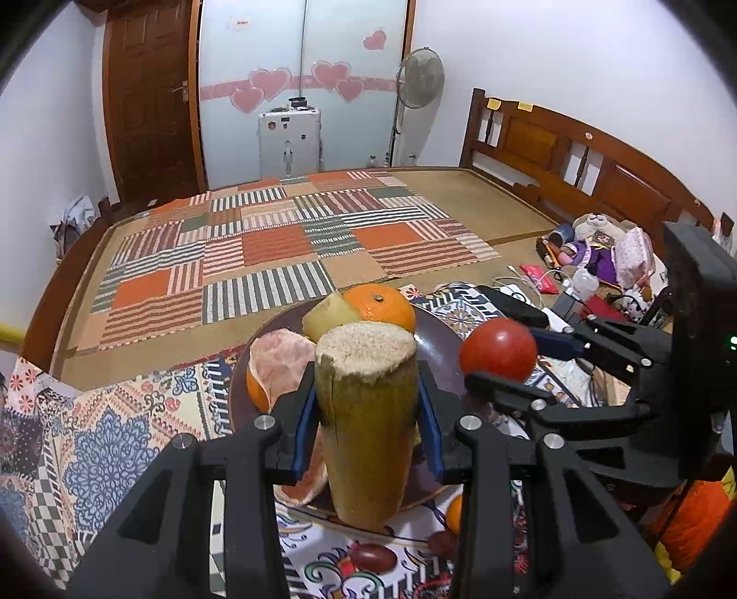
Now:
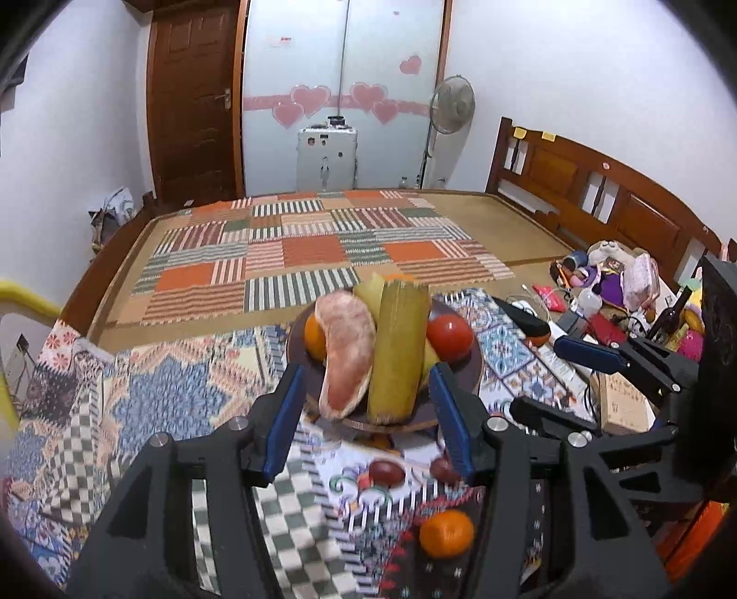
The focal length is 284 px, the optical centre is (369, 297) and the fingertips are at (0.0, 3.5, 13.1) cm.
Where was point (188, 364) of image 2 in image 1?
[128, 419]
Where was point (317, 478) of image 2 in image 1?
[289, 565]
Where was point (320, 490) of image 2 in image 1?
[294, 579]
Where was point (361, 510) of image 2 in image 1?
[347, 598]
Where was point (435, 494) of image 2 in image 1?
[436, 572]
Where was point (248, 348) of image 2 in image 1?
[189, 394]
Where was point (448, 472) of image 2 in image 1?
[451, 548]
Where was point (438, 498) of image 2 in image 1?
[440, 576]
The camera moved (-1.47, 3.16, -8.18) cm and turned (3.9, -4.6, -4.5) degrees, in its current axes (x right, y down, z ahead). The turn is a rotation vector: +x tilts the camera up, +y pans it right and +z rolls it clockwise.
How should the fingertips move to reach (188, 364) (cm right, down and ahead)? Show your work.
Match in image 1: (128, 419)
Lens distortion: too large to triangulate
Depth by eye ≈ 25.9 cm
Right of the camera ≈ -19.7 cm
Down from the camera ≈ 7.3 cm
Offset = (right, down, depth) - fingertips = (-19.7, 7.3, 25.9) - (0.0, 3.5, 13.1) = (-19.7, 3.8, 12.8) cm
Between the fingers? no
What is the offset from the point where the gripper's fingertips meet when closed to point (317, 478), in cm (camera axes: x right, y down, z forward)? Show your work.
Match in image 1: (289, 565)
Lens distortion: too large to triangulate
Depth by eye ≈ 18.6 cm
Right of the camera ≈ -4.0 cm
Down from the camera ≈ 14.0 cm
Offset = (right, down, depth) - fingertips = (-4.0, 14.0, 18.6) - (0.0, 3.5, 13.1) = (-4.0, 10.5, 5.5) cm
Between the fingers? no
